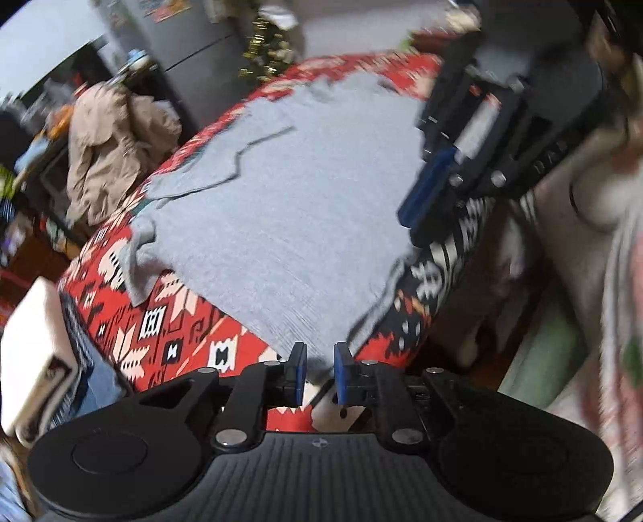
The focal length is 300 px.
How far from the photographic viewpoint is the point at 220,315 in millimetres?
243

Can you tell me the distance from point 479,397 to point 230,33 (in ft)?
6.523

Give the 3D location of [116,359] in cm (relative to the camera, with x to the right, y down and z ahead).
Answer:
(-21.5, 8.3, 25.3)

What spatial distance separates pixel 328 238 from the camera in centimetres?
24.8

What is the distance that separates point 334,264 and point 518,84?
0.586 feet

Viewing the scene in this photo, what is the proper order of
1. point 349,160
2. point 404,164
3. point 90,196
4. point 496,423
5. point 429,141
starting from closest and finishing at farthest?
point 496,423 → point 429,141 → point 404,164 → point 349,160 → point 90,196

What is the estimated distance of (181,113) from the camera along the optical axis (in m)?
1.380

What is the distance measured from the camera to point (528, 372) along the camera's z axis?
260 mm

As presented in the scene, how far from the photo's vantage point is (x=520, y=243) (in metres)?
0.385

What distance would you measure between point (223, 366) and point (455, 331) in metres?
0.443

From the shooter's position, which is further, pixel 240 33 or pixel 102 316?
pixel 240 33

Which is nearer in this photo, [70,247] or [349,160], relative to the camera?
[349,160]

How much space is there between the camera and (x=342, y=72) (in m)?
0.505

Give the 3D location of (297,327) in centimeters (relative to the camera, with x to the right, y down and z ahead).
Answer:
(-1.7, 3.3, 20.8)

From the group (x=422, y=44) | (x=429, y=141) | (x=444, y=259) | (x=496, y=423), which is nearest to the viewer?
(x=496, y=423)

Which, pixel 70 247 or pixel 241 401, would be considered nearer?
pixel 241 401

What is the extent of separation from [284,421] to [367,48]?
1.501 meters

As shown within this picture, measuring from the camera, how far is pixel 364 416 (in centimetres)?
17.8

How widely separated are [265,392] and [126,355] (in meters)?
0.246

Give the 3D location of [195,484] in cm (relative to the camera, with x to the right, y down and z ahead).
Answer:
(-2.3, 3.7, 4.1)

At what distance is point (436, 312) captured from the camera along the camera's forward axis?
205 mm

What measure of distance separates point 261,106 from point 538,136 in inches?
18.75

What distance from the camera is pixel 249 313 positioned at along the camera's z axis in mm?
226
